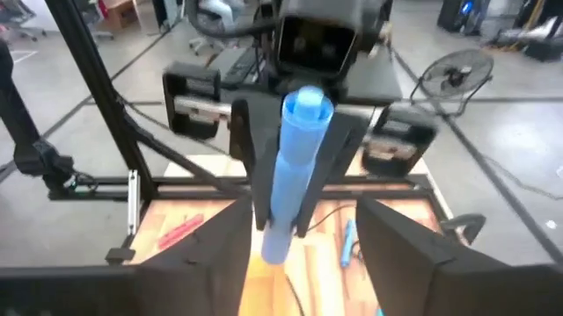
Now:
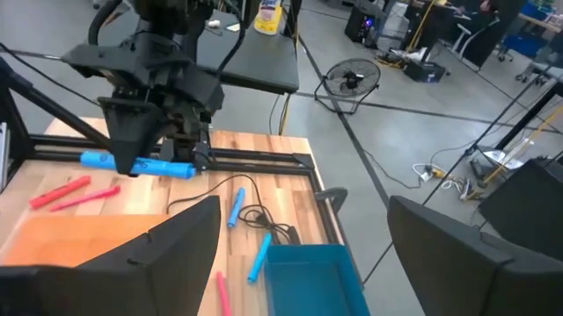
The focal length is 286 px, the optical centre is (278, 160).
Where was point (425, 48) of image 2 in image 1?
[553, 19]
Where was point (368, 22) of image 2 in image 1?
[466, 7]
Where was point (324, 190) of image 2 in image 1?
[452, 217]
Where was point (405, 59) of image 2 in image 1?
[522, 39]
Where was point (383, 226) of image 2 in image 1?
[524, 249]
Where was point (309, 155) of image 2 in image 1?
[425, 175]
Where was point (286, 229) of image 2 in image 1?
hidden
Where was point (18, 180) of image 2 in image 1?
[147, 220]
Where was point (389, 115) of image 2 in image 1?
[510, 110]
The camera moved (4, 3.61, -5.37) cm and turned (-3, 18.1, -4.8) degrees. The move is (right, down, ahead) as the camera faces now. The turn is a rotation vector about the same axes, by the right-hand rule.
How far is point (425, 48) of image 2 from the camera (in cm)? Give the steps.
Same point in image 1: (553, 19)
Lens distortion: small
Without the rotation = (553, 19) rotated by (3, -18.1, 4.8) degrees = (428, 48)
Shift in x = 428 - 425 = 3 px, too small to triangulate
Depth ≈ 448.0 cm
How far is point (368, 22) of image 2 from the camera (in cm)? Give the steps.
Same point in image 1: (466, 7)
Lens distortion: small
Without the rotation = (466, 7) rotated by (3, -18.1, 4.8) degrees = (370, 22)
Shift in x = 370 - 368 = 2 px, too small to triangulate
Depth ≈ 490.6 cm
